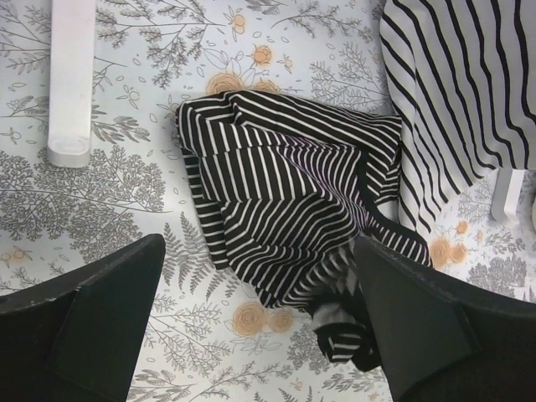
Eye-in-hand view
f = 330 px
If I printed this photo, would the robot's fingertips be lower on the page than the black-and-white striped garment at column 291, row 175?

Yes.

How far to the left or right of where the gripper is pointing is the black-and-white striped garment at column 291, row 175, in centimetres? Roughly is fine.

About 3 centimetres right.

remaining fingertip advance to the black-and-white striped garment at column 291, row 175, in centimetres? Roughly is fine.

Estimated 13 centimetres.

